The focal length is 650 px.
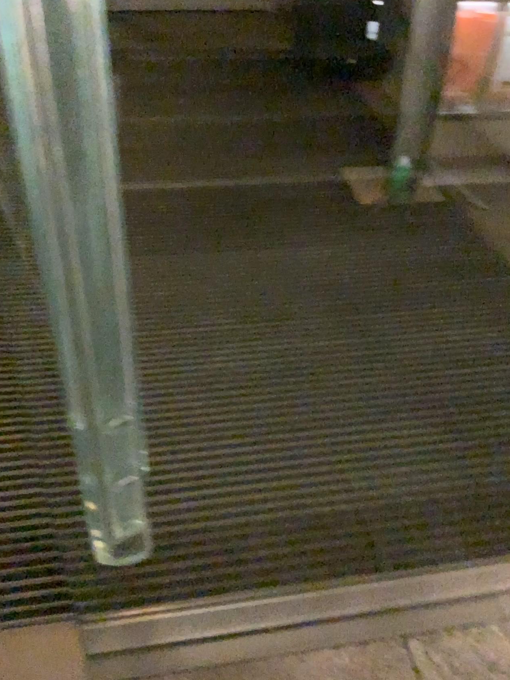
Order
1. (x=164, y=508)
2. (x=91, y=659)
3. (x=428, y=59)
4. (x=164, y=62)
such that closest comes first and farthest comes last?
(x=91, y=659) → (x=164, y=508) → (x=428, y=59) → (x=164, y=62)

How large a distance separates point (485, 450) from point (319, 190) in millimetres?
1650

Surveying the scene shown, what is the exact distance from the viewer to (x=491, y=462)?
175 centimetres

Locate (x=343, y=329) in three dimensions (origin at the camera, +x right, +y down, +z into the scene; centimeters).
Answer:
(30, -4, 219)

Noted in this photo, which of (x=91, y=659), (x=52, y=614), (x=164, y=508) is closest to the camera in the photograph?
(x=91, y=659)

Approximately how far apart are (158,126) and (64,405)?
7.36 feet

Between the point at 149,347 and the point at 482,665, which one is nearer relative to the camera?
the point at 482,665

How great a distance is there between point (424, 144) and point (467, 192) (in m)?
0.33

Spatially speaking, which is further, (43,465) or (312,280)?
(312,280)

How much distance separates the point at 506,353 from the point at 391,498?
0.77m

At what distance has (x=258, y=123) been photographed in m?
3.69

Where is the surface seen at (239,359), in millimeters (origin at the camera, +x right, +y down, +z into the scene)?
(-47, 62, 2043)

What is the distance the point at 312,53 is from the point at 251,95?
1.68 feet

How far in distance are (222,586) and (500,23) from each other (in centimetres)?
332

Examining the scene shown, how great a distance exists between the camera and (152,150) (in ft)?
10.9

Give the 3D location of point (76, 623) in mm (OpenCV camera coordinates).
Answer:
(-365, 579, 1331)

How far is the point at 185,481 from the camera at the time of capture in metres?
1.67

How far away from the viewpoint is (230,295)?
2.32 meters

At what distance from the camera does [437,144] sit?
352 cm

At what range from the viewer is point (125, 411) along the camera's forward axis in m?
0.97

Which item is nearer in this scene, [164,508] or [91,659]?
[91,659]

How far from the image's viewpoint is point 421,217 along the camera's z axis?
2.86m

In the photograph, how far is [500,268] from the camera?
99.8 inches
